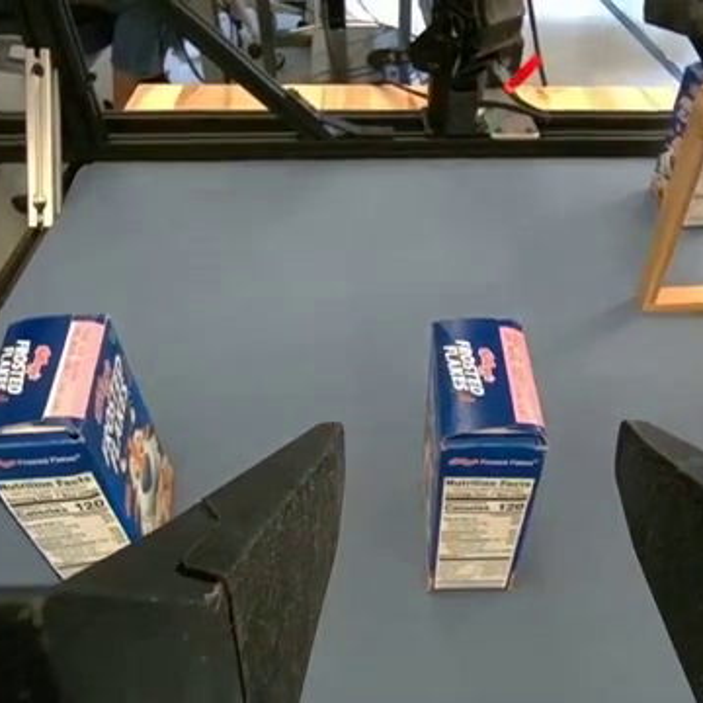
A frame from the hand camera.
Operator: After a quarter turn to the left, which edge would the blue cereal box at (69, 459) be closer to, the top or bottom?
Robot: bottom
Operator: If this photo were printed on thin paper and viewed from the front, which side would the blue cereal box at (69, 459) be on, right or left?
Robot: left
